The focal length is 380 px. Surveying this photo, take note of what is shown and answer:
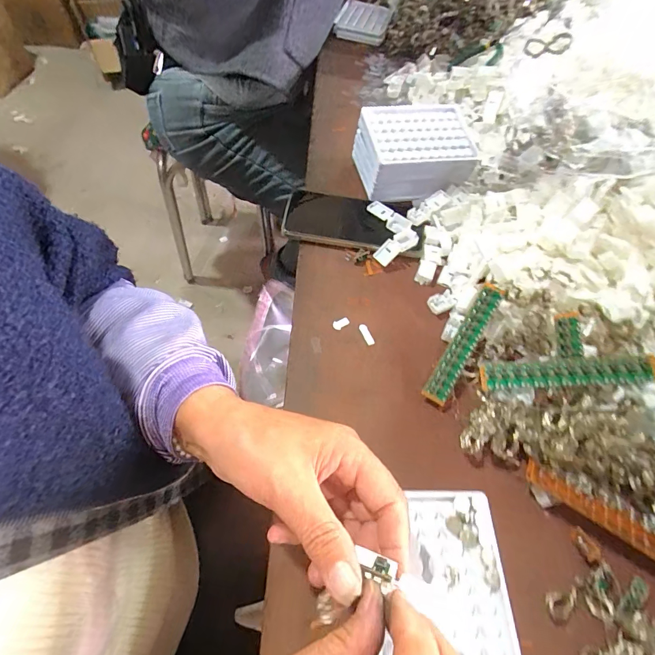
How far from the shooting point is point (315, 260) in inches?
17.31

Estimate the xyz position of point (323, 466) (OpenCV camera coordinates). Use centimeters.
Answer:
(-0.2, 8.0, 22.1)

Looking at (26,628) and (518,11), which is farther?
(518,11)

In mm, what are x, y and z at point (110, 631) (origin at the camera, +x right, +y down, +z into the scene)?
(-153, 214, 270)

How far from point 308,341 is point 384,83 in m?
0.527

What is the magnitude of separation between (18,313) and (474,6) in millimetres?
879

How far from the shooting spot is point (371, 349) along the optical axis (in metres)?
0.384

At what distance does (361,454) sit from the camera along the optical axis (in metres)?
0.226

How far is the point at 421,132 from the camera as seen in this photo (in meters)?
0.475

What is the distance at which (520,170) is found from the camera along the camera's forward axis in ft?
1.434

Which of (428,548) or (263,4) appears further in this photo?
(263,4)

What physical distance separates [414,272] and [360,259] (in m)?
0.063

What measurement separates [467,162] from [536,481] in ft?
1.203

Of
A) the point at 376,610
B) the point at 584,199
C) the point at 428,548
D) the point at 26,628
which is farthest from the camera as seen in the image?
the point at 584,199

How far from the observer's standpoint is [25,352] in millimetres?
193

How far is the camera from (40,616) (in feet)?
0.688

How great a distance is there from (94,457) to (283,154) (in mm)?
694

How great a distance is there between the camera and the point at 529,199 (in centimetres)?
43.7

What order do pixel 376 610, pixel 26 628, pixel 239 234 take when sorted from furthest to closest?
pixel 239 234 > pixel 26 628 > pixel 376 610

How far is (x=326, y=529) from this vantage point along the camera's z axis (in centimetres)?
19.8

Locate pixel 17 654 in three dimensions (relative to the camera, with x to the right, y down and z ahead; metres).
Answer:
(-0.159, 0.167, 0.195)

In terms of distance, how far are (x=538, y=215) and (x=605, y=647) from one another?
37.4cm

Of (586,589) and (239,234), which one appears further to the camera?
(239,234)
